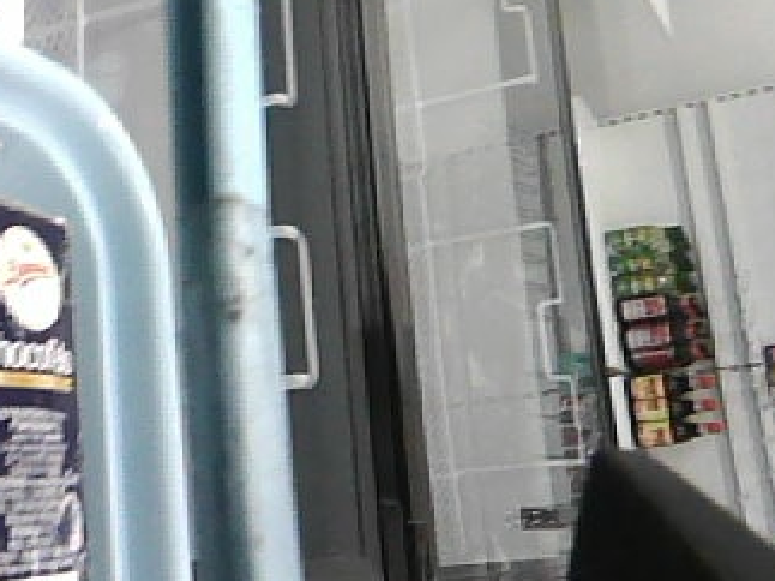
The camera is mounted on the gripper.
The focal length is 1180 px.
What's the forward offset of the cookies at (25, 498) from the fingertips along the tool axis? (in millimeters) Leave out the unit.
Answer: 106
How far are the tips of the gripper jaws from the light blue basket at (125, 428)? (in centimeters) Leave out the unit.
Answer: 19.2
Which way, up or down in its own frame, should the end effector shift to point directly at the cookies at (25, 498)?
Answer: down
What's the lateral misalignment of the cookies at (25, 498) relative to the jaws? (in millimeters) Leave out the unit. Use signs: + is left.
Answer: 44
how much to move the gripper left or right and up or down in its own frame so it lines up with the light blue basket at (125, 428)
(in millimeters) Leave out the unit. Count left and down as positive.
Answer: [29, 90]
